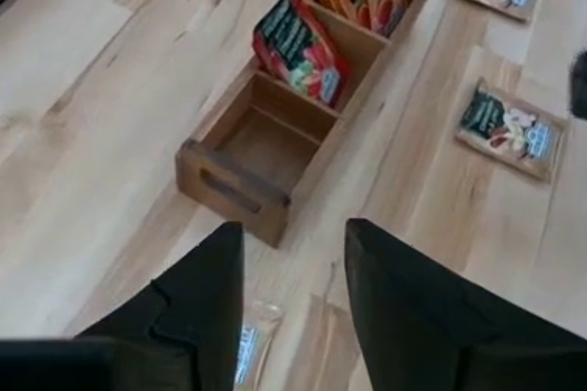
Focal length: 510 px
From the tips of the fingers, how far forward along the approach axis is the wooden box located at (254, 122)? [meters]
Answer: About 0.255m.
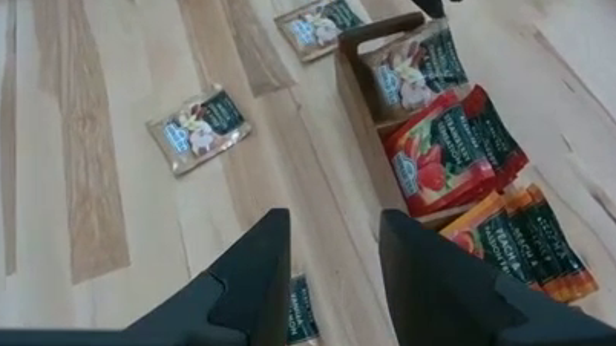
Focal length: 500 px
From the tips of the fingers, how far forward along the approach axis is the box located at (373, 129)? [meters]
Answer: About 0.243m.
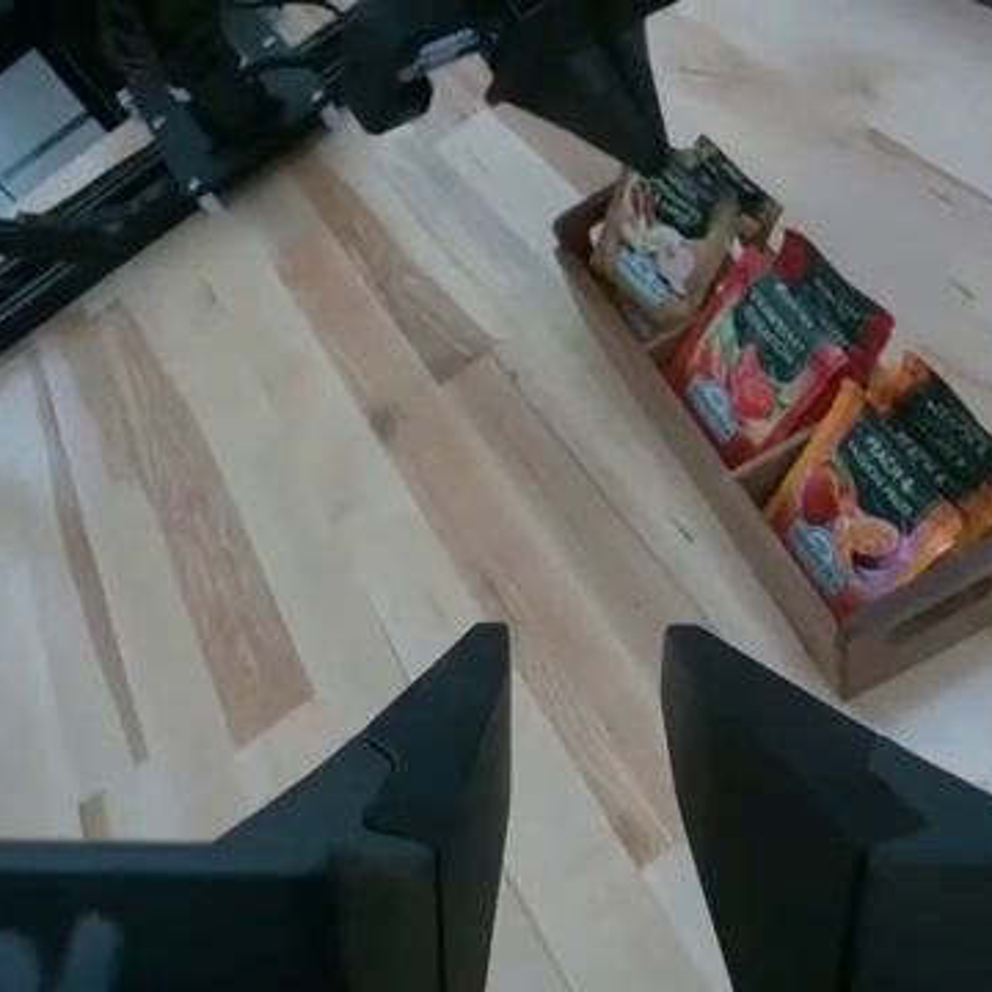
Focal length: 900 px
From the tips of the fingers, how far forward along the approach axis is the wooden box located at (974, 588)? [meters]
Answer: About 0.168m.
